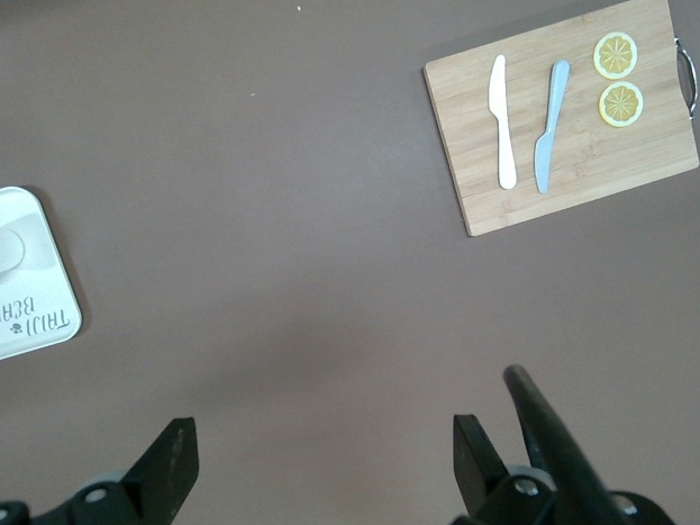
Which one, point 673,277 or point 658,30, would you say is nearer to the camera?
point 658,30

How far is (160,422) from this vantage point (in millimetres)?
631

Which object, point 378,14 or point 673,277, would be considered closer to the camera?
point 378,14

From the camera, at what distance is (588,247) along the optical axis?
61.4 centimetres

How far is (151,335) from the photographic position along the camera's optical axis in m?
0.62

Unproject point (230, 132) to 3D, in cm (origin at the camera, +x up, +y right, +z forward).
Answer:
(17.6, -16.1, 58.7)

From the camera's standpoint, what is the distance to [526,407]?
0.393 feet

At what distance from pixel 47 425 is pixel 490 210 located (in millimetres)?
703

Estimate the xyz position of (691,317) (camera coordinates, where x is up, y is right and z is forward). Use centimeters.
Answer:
(-8.1, 50.3, 63.0)

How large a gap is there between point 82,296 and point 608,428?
2.602 ft

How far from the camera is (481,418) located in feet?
2.10

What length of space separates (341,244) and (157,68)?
13.32 inches

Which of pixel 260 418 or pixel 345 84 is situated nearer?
pixel 345 84

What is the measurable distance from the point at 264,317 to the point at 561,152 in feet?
1.54

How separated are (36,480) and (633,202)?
953 mm

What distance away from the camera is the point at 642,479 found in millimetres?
658

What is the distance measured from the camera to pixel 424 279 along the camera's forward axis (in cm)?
61.5

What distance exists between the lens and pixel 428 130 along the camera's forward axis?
592 millimetres

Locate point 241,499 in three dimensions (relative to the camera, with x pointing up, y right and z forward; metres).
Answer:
(-0.355, -0.163, 0.647)

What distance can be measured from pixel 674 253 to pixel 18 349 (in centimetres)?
94.6

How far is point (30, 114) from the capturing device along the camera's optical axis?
579mm
